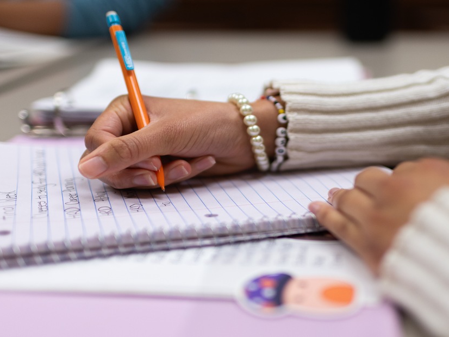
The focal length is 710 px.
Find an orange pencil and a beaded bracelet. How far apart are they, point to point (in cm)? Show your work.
Orange pencil: pixel (130, 79), depth ≈ 54.2 cm
Beaded bracelet: pixel (252, 130), depth ≈ 54.4 cm
Difference across the image ≈ 10.0 cm
Depth difference = 54.4 − 54.2 = 0.2 cm
Straight-line distance = √(difference across the image² + depth difference²) = √(10.0² + 0.2²) = 10.0 cm
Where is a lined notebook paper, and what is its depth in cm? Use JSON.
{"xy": [112, 218], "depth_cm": 45.4}
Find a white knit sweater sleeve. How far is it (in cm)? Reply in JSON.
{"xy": [446, 110], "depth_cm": 56.7}
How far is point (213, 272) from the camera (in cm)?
41.2
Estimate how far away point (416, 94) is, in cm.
57.2
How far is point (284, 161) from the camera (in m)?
0.567
